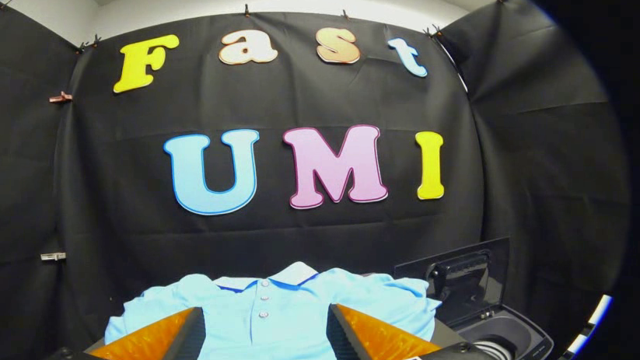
> Tell me the distance from the viewpoint to the spot at pixel (415, 80). Tell me briefly.
Around 104.4 centimetres.
> Could you estimate how far the spot at pixel (272, 71) is from the camera? Tell me briefly.
Roughly 88.3 centimetres from the viewpoint.
> I'd like to know which is nearer the camera: the spot at pixel (150, 162) or the spot at pixel (454, 176). Answer in a sentence.
The spot at pixel (150, 162) sits closer.
